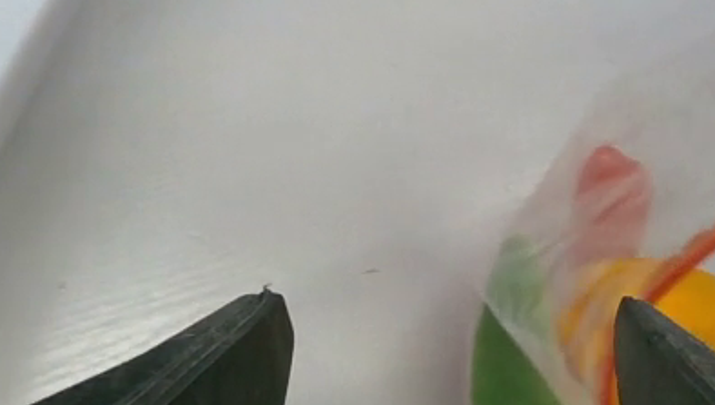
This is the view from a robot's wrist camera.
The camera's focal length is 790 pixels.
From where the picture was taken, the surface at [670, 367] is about 3.9 inches away.
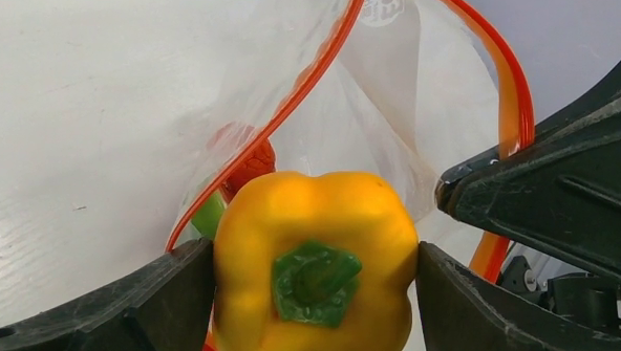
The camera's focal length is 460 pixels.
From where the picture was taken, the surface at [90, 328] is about 3.0 inches away.
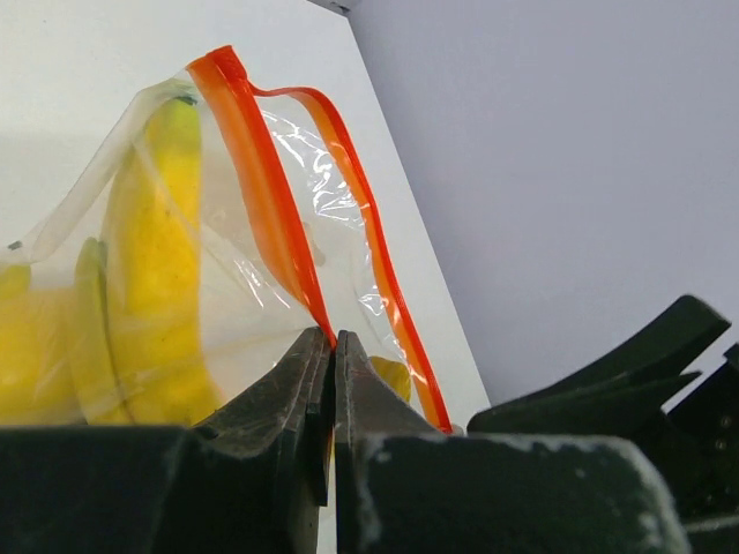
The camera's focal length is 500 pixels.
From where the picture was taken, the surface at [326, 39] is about 28.1 inches away.
